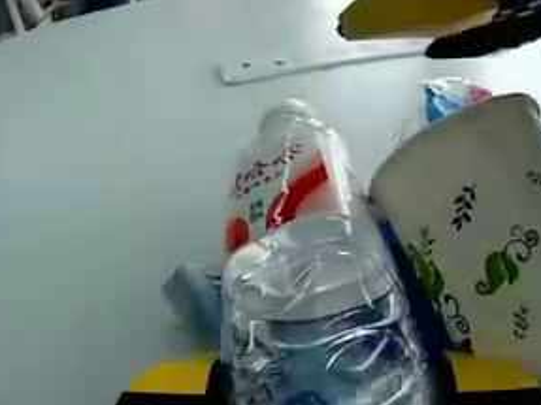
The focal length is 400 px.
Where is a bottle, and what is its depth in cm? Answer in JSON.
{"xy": [325, 356], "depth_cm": 10.3}
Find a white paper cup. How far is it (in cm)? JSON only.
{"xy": [475, 198], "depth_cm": 10.6}
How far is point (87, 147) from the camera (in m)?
0.26
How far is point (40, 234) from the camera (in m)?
0.19
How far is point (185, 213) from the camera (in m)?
0.21
